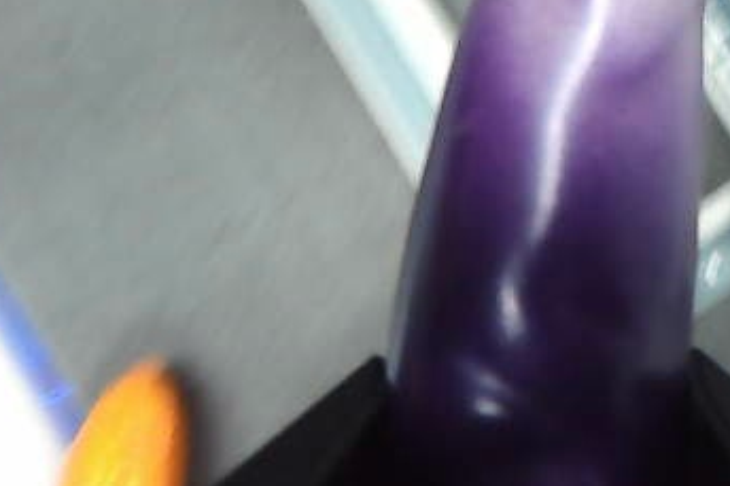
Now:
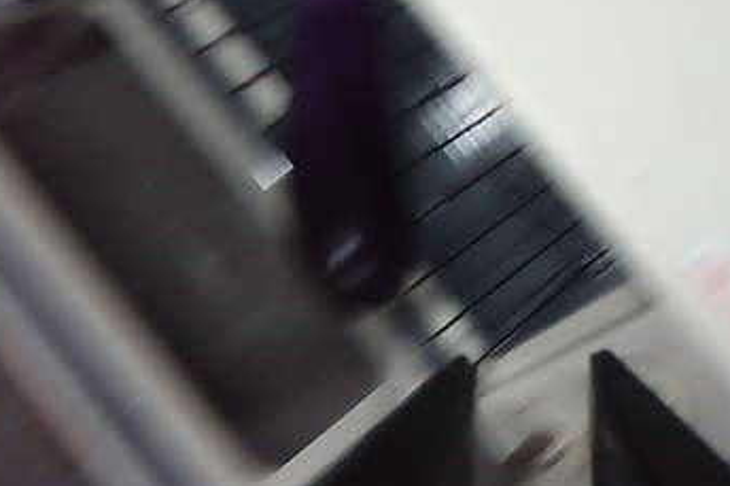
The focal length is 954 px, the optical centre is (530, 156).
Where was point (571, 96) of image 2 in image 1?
out of view
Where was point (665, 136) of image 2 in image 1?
out of view
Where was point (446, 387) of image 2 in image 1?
on the gripper
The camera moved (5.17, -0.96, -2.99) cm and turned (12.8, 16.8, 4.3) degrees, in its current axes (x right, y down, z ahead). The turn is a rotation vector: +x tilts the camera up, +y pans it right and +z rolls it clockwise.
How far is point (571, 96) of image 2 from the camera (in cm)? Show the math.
Same point in image 1: out of view, so can't triangulate
Estimated depth ~ 34.7 cm
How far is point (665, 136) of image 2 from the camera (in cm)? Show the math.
Same point in image 1: out of view, so can't triangulate
Estimated depth ~ 36.0 cm
